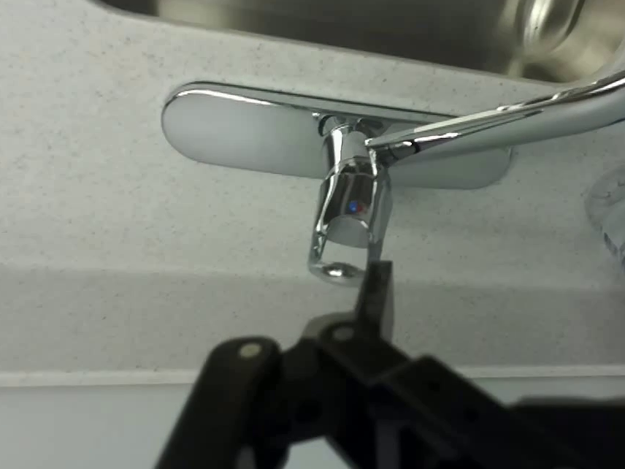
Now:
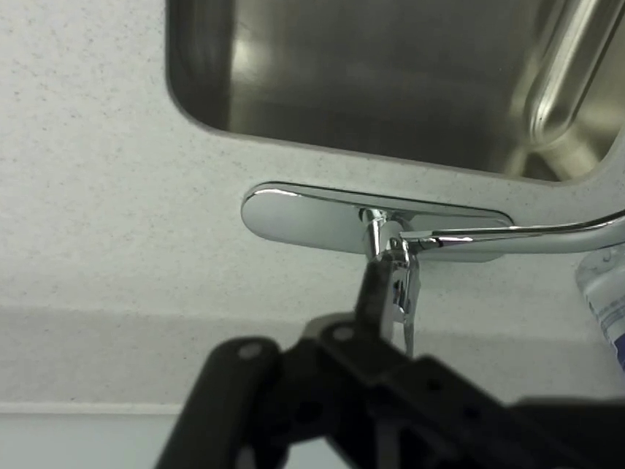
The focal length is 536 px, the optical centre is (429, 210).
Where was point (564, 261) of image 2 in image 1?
[572, 189]
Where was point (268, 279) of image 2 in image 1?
[209, 219]
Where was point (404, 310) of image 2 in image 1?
[370, 227]
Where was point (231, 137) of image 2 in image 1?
[137, 18]
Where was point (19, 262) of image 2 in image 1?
out of view
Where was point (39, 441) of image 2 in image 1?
out of view
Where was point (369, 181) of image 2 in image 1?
[325, 80]
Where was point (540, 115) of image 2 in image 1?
[535, 23]
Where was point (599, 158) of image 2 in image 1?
[611, 50]
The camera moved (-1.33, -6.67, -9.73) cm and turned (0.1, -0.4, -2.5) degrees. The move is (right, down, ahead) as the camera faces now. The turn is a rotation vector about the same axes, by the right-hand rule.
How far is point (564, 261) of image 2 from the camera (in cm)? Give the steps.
Same point in image 1: (572, 189)
Lens distortion: small
Corrected for the turn = (572, 189) rotated by (-0.1, 0.4, 2.5) degrees = (577, 196)
Shift in y = 196 - 261 = -65 px
Pixels from centre = 196 - 210 = -14 px
Depth = (focal length * move down - pixels from centre * move ahead) / shift = (536 * (-6.67) - (-14) * (-9.73)) / (-65) = (-3575.12 - 136.22) / (-65) = -3711.34 / (-65) = 57.1 cm
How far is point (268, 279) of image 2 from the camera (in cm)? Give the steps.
Same point in image 1: (209, 219)
Lens distortion: small
Corrected for the turn = (209, 219) rotated by (-0.1, 0.4, 2.5) degrees = (213, 210)
Shift in y = 210 - 279 = -69 px
Pixels from centre = 210 - 210 = 0 px
Depth = (focal length * move down - pixels from centre * move ahead) / shift = (536 * (-6.67) - 0 * (-9.73)) / (-69) = (-3575.12 - 0) / (-69) = -3575.12 / (-69) = 51.8 cm
